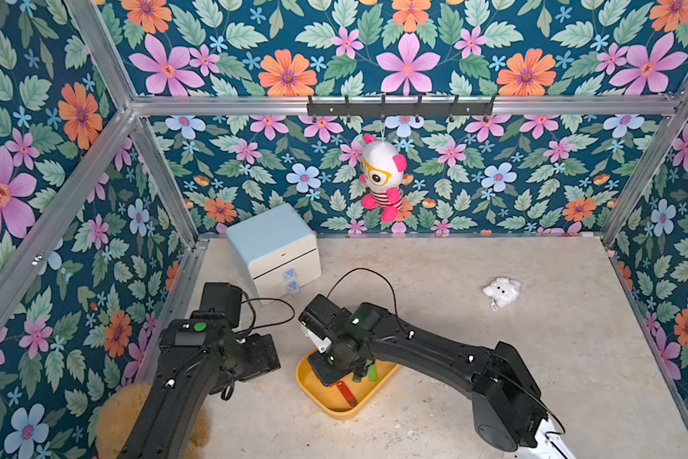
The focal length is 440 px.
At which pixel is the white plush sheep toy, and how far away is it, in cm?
(503, 292), 106.3 cm
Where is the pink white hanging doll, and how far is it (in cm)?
(383, 166), 98.1 cm
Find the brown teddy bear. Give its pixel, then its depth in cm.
(120, 410), 70.1 cm
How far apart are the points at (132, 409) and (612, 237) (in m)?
1.229
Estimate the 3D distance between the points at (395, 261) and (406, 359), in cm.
55.5
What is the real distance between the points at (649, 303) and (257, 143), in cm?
104.3
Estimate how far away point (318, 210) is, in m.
1.205
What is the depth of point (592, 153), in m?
1.065
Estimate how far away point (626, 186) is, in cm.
113.0
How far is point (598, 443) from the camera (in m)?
0.867
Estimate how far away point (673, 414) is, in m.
0.912
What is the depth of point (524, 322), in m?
1.058
